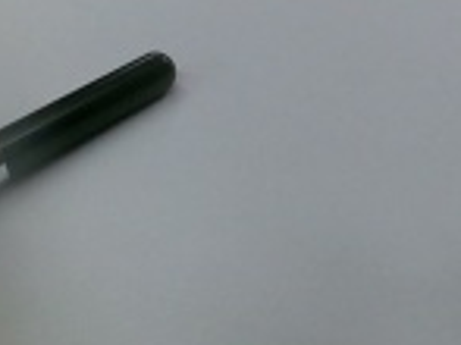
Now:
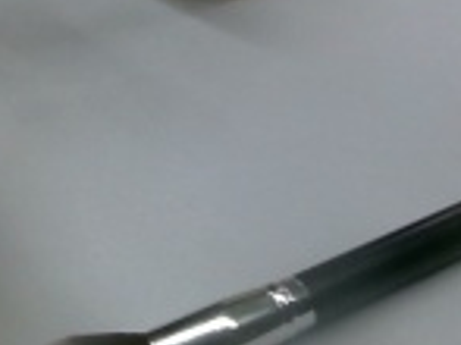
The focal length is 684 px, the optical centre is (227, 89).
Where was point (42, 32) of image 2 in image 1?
out of view
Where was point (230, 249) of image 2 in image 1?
out of view
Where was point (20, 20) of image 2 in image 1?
out of view
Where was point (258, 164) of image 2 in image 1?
out of view
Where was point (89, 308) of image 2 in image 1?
out of view
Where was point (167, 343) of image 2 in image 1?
out of view
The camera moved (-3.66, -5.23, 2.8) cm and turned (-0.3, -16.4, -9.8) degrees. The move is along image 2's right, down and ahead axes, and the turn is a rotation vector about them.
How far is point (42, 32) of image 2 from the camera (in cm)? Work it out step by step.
Same point in image 1: out of view, so can't triangulate
Depth ≈ 39.1 cm
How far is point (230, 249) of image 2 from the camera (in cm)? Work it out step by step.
Same point in image 1: out of view, so can't triangulate
Depth ≈ 25.0 cm
